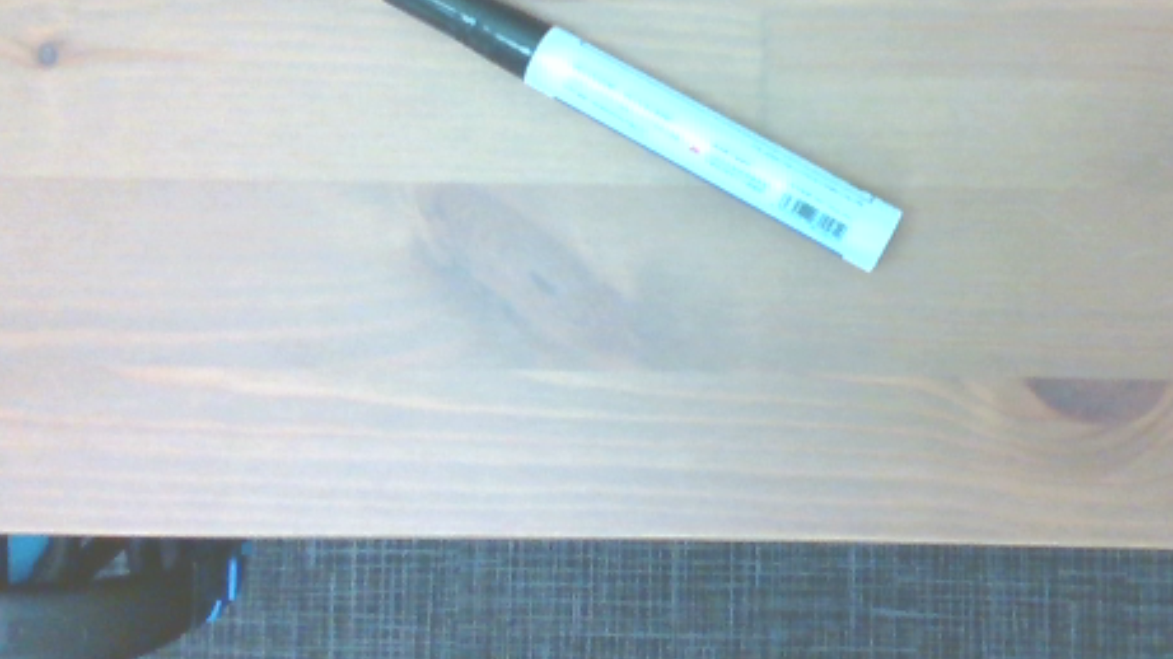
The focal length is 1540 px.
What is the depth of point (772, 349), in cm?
36.6
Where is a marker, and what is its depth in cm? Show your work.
Pixel: (642, 113)
Edge pixels: (624, 136), (655, 80)
Apparent size = √((655 - 624)² + (136 - 80)²) = 64 px
Real size ≈ 1.5 cm
Distance = focal length × real size / apparent size = 1540 × 1.5 / 64 = 36.1 cm
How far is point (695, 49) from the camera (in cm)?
36.9
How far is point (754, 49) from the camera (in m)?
0.369
